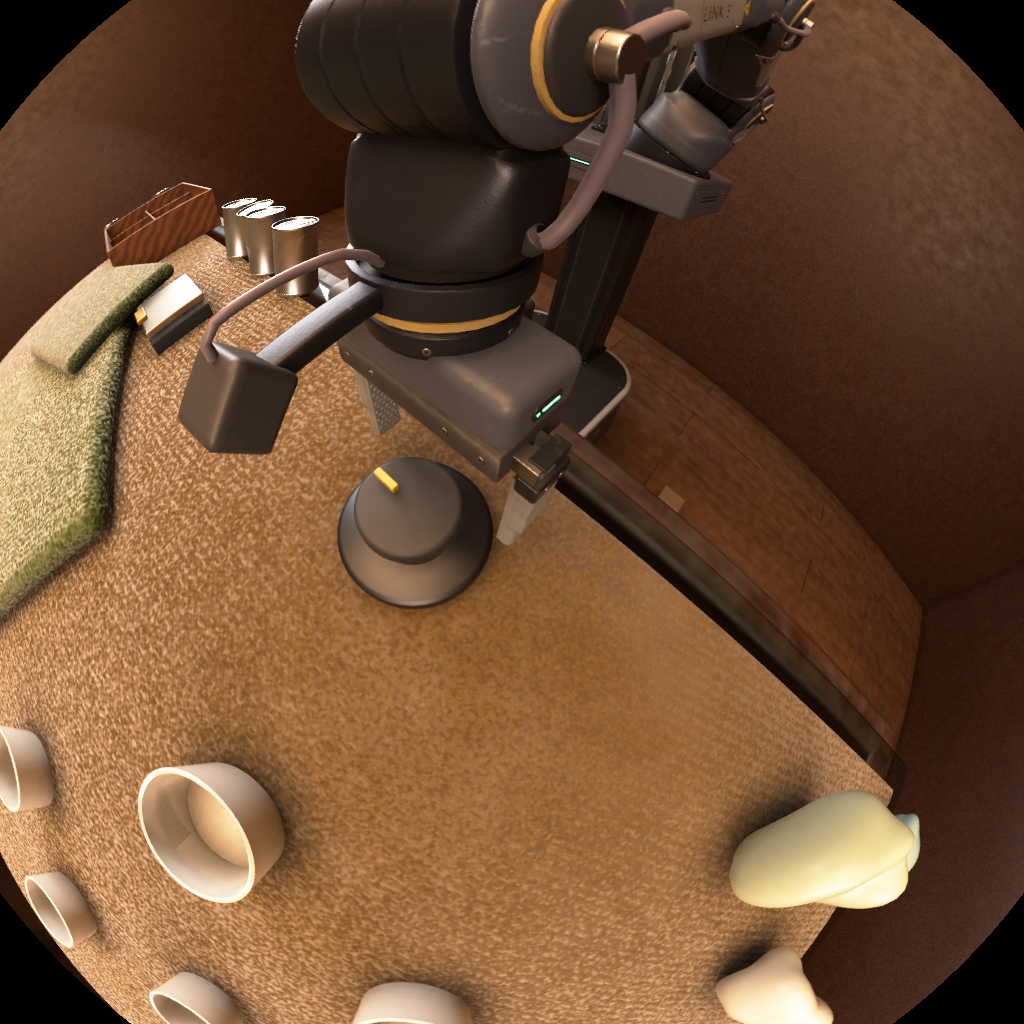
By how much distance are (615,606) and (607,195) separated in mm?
878

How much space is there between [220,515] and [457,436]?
0.231 meters

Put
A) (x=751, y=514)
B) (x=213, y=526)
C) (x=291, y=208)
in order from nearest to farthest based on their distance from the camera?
(x=213, y=526)
(x=751, y=514)
(x=291, y=208)

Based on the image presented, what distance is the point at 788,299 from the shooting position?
1028 millimetres

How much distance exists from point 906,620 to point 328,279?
2.573 meters

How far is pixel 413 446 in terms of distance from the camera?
11.56 inches

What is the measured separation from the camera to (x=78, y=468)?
0.648 ft

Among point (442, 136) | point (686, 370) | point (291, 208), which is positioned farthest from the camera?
point (291, 208)

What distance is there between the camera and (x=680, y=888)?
0.553ft

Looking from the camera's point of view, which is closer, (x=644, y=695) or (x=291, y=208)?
(x=644, y=695)

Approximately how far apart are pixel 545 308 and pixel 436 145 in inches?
67.87

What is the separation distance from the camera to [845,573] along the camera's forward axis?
1.212 metres

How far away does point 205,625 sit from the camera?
20.9 cm

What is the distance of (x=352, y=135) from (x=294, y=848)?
3171 millimetres

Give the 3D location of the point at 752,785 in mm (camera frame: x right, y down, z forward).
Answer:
(191, 218, 209)

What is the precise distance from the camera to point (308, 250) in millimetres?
325

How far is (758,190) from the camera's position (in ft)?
2.634

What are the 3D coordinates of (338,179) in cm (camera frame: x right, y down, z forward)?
(-118.7, -227.4, 174.0)

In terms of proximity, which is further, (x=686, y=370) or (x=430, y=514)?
(x=686, y=370)

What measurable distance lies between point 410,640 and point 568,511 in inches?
5.79

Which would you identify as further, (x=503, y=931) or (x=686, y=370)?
(x=686, y=370)

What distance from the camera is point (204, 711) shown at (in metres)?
0.183

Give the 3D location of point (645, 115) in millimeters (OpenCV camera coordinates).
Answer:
(199, -591, 327)
